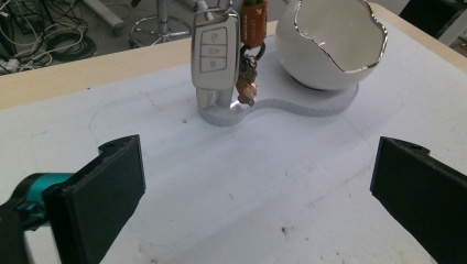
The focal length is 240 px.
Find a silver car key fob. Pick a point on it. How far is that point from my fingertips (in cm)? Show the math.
Where the fingertips would meet: pixel (254, 147), depth ~ 11.4 cm
Silver car key fob: pixel (216, 32), depth ~ 18.8 cm
Ahead = object depth - fingertip depth = 18.8 - 11.4 = 7.4 cm
Right of the fingertips ~ -2.3 cm
Down from the fingertips ~ -8.6 cm
Distance = sqrt(ahead**2 + right**2 + down**2) = sqrt(7.4**2 + (-2.3)**2 + (-8.6)**2) = 11.6 cm
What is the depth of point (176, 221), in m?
0.211
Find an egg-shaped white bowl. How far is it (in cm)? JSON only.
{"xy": [332, 34], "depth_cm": 33.9}
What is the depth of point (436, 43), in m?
0.530
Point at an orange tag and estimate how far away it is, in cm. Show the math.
Position in the image: (253, 21)
Opposite edges: (241, 23), (265, 24)
Span in pixels = sqrt((265 - 241)**2 + (24 - 23)**2) = 24 px
Real span ~ 2.0 cm
Depth = focal length * real span / span in pixels = 240 * 2.0 / 24 = 20.0 cm
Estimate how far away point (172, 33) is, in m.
1.255
